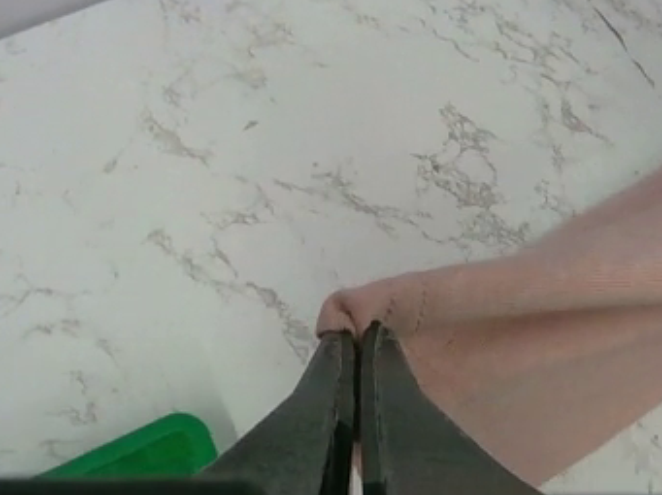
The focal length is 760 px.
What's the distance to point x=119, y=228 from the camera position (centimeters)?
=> 56.4
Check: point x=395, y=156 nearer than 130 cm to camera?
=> yep
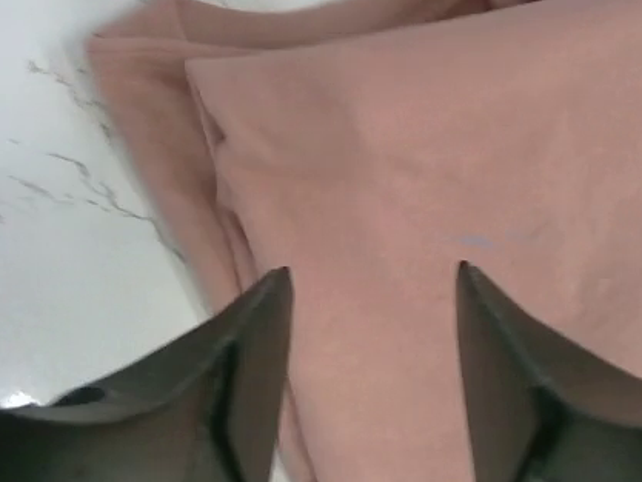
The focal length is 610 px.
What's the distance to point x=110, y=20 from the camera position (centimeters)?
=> 23.1
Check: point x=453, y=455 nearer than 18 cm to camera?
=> nope
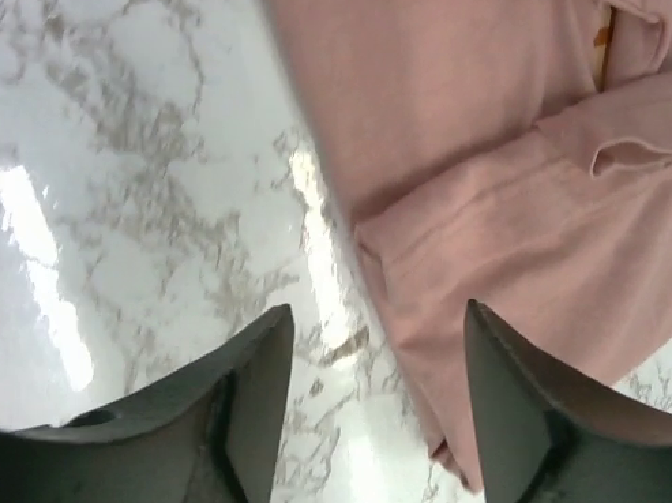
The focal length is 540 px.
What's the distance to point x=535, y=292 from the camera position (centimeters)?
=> 23.3
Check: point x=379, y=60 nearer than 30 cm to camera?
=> yep
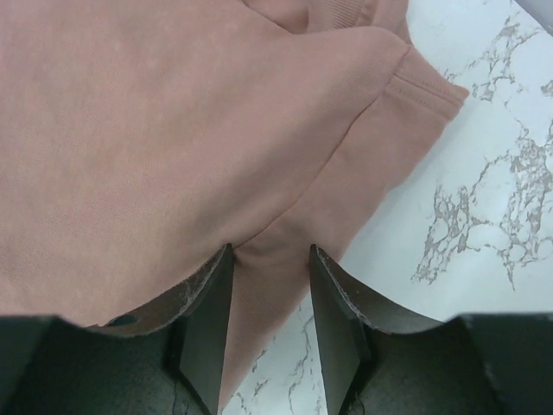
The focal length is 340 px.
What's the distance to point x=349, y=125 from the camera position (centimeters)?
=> 15.0
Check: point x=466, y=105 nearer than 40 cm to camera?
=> yep
